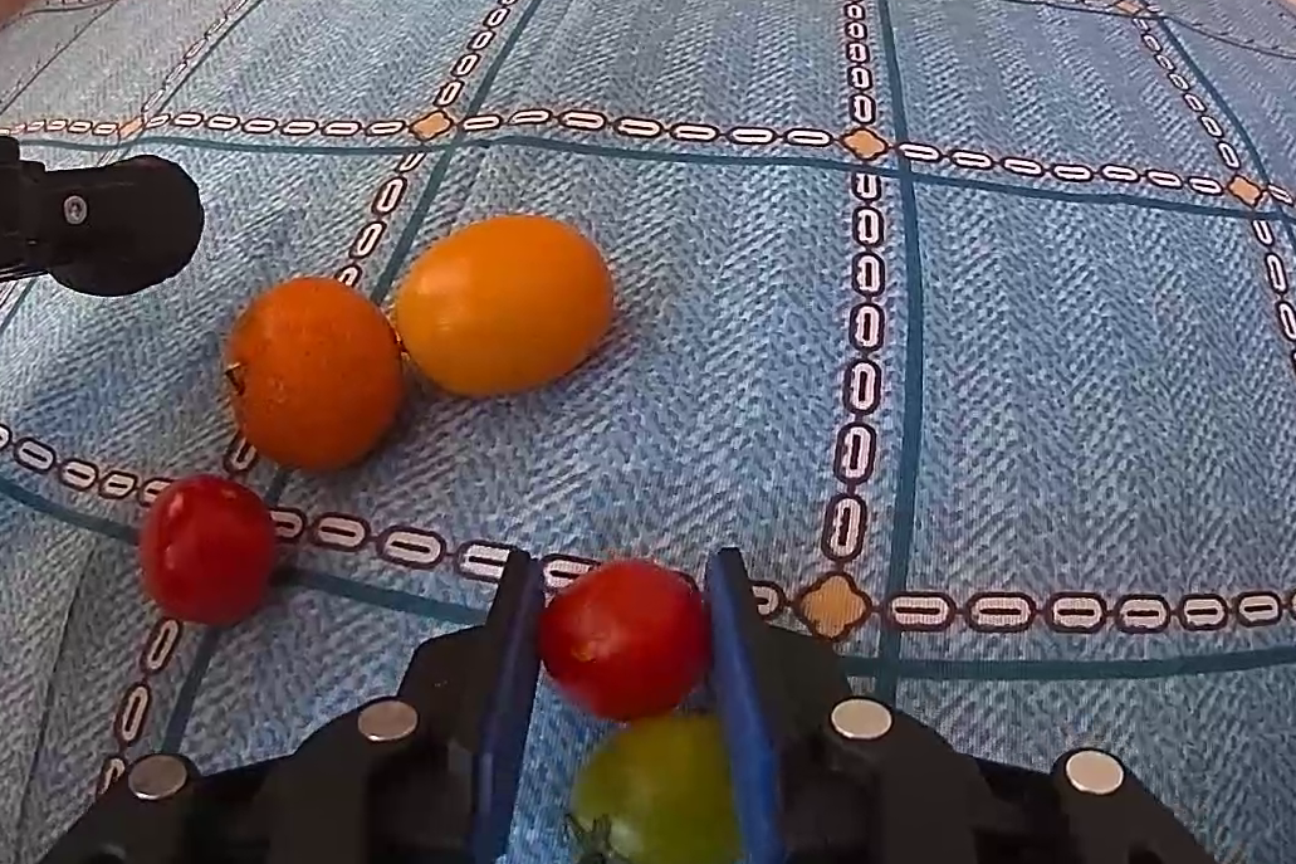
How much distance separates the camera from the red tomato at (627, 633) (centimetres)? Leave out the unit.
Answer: 10.0
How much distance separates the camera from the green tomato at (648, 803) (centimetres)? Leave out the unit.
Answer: 8.7
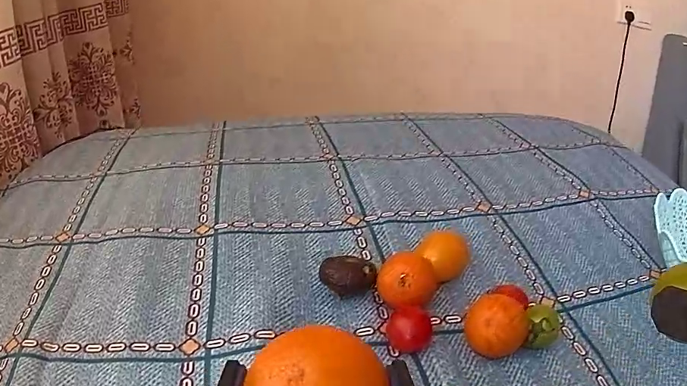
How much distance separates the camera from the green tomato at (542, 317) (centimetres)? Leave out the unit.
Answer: 26.3
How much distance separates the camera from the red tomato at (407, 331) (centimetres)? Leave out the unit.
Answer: 26.8
